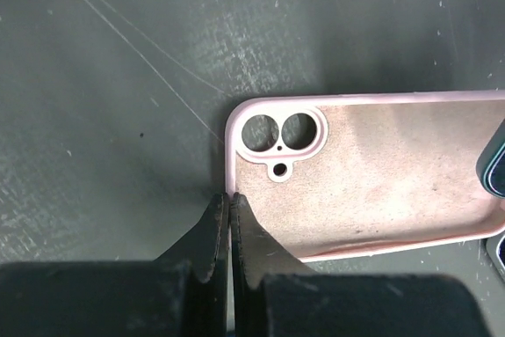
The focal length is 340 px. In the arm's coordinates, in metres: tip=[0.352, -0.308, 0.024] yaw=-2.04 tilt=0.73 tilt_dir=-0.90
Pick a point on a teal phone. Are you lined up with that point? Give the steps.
Teal phone: pixel (490, 167)
Going straight down, the gripper lands at: (225, 198)
Error right in the image ~ 0.078 m
Error up in the image ~ 0.021 m
Image right, in the arm's axes = (cos(yaw), sin(yaw)) = (cos(-2.04), sin(-2.04)) = (-0.452, -0.892)
Image up, in the arm's axes = (-sin(yaw), cos(yaw)) = (0.892, -0.452)
Move = error right * image right + error up * image up = 0.078 * (-0.452, -0.892) + 0.021 * (0.892, -0.452) = (-0.017, -0.079) m
New position = tip + move = (0.352, -0.308) + (-0.017, -0.079) = (0.335, -0.387) m
Length of the move = sqrt((-0.017)**2 + (-0.079)**2) = 0.081 m
Lined up (within 0.02 m)? 0.081 >= 0.02, so no
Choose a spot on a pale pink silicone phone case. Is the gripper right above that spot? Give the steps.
Pale pink silicone phone case: pixel (385, 180)
Going straight down, the gripper lands at: (225, 198)
Error right in the image ~ 0.082 m
Error up in the image ~ 0.002 m
Image right, in the arm's axes = (cos(yaw), sin(yaw)) = (cos(-2.04), sin(-2.04)) = (-0.452, -0.892)
Image up, in the arm's axes = (-sin(yaw), cos(yaw)) = (0.892, -0.452)
Move = error right * image right + error up * image up = 0.082 * (-0.452, -0.892) + 0.002 * (0.892, -0.452) = (-0.035, -0.074) m
New position = tip + move = (0.352, -0.308) + (-0.035, -0.074) = (0.317, -0.382) m
Length of the move = sqrt((-0.035)**2 + (-0.074)**2) = 0.082 m
Lined up (within 0.02 m)? 0.082 >= 0.02, so no
